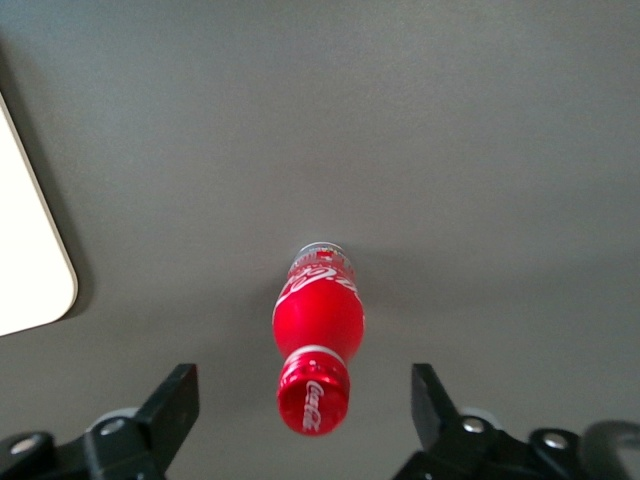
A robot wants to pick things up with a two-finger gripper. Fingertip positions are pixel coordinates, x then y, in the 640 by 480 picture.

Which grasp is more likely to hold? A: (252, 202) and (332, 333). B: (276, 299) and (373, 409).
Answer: B

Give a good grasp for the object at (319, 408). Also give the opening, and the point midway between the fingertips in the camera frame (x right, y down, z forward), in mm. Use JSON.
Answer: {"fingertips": [[257, 346], [369, 346]], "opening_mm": 50, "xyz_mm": [-5, 47, 172]}

